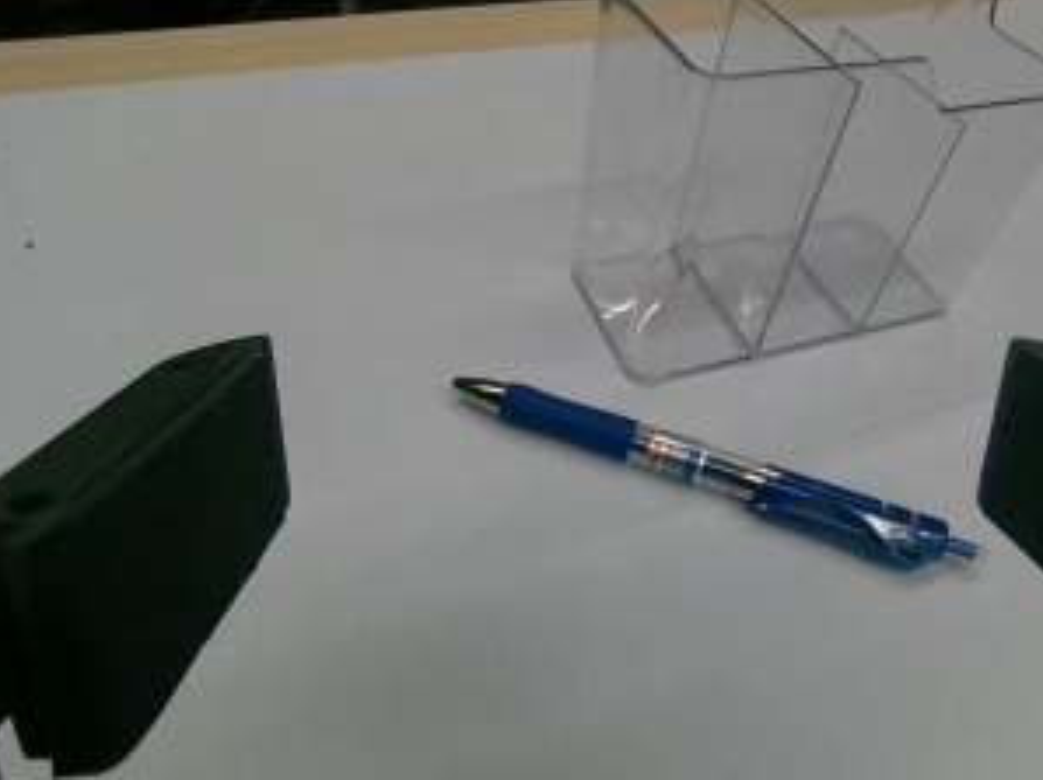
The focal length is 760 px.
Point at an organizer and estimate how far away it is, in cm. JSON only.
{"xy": [827, 120], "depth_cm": 19.1}
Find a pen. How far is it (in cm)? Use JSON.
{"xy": [901, 536], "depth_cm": 19.9}
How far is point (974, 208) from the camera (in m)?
0.236
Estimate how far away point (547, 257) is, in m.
0.277
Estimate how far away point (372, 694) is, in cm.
16.8
